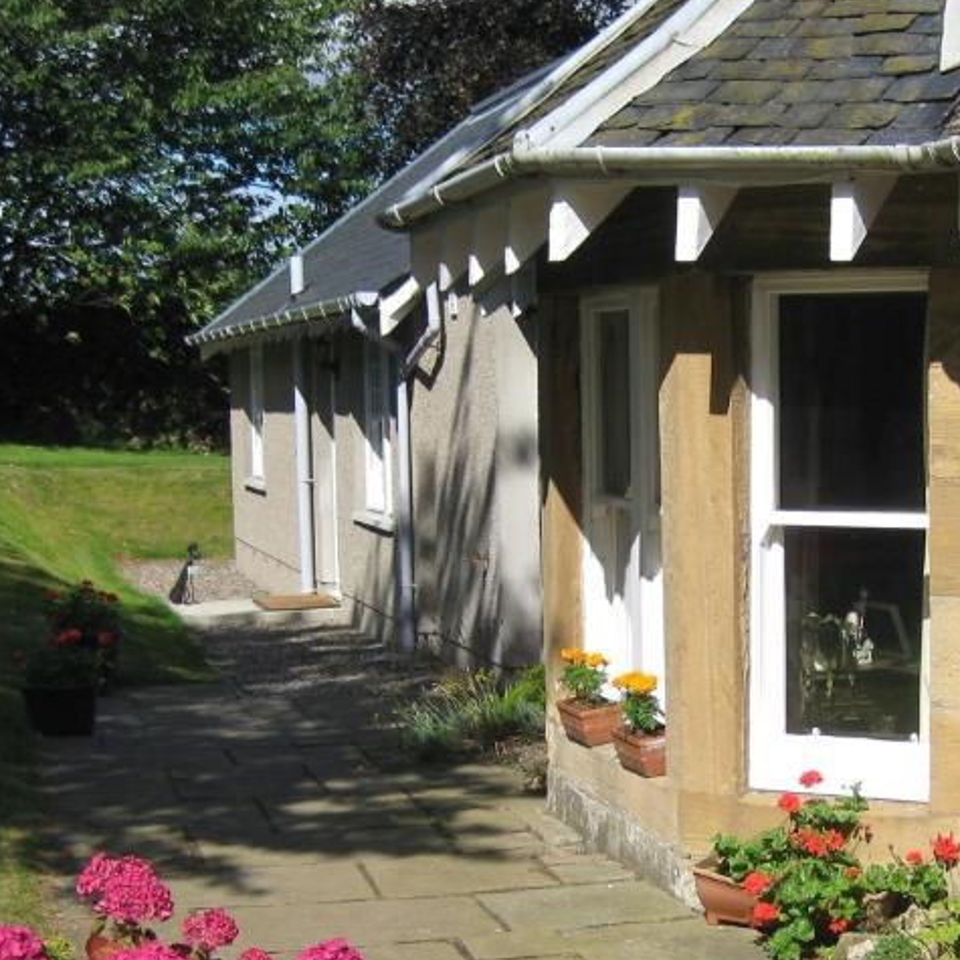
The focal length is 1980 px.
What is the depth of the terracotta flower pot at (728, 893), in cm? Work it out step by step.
Endpoints: (696, 896), (757, 896)
Physical size ≈ 24.0 cm
Size in pixels = 757 − 696 = 61 px
Depth = focal length × physical size ÷ size in pixels = 1980 × 24.0 ÷ 61 = 779.0 cm
